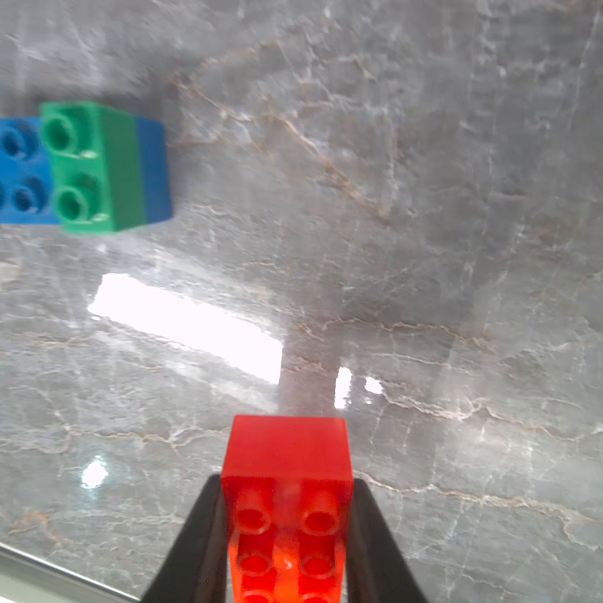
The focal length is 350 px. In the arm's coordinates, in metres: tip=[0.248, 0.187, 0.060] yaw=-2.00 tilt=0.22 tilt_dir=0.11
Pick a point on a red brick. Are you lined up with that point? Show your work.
Red brick: pixel (286, 455)
Where the gripper would land: (286, 499)
Error right in the image ≈ 0.000 m
Error up in the image ≈ 0.015 m
Image right, in the arm's axes = (cos(yaw), sin(yaw)) = (cos(-2.00), sin(-2.00)) = (-0.416, -0.909)
Image up, in the arm's axes = (-sin(yaw), cos(yaw)) = (0.909, -0.416)
Move = error right × image right + error up × image up = 0.000 × (-0.416, -0.909) + 0.015 × (0.909, -0.416) = (0.014, -0.006) m
Goal = tip + move = (0.248, 0.187) + (0.014, -0.006) = (0.262, 0.181) m
Distance to move = √(0.014² + (-0.006)²) = 0.015 m
Lined up (within 0.02 m)? 0.015 < 0.02, so yes
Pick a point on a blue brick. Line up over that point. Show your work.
Blue brick: pixel (4, 171)
Where the gripper would land: (286, 499)
Error right in the image ≈ -0.100 m
Error up in the image ≈ 0.081 m
Image right, in the arm's axes = (cos(yaw), sin(yaw)) = (cos(-2.00), sin(-2.00)) = (-0.416, -0.909)
Image up, in the arm's axes = (-sin(yaw), cos(yaw)) = (0.909, -0.416)
Move = error right × image right + error up × image up = -0.100 × (-0.416, -0.909) + 0.081 × (0.909, -0.416) = (0.115, 0.057) m
Goal = tip + move = (0.248, 0.187) + (0.115, 0.057) = (0.363, 0.244) m
Distance to move = √(0.115² + 0.057²) = 0.128 m
Lined up before the move (within 0.02 m)? 0.128 ≥ 0.02, so no
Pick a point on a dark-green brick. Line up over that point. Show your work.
Dark-green brick: pixel (91, 166)
Where the gripper would land: (286, 499)
Error right in the image ≈ -0.054 m
Error up in the image ≈ 0.081 m
Image right, in the arm's axes = (cos(yaw), sin(yaw)) = (cos(-2.00), sin(-2.00)) = (-0.416, -0.909)
Image up, in the arm's axes = (-sin(yaw), cos(yaw)) = (0.909, -0.416)
Move = error right × image right + error up × image up = -0.054 × (-0.416, -0.909) + 0.081 × (0.909, -0.416) = (0.096, 0.015) m
Goal = tip + move = (0.248, 0.187) + (0.096, 0.015) = (0.344, 0.202) m
Distance to move = √(0.096² + 0.015²) = 0.097 m
Lined up before the move (within 0.02 m)? 0.097 ≥ 0.02, so no
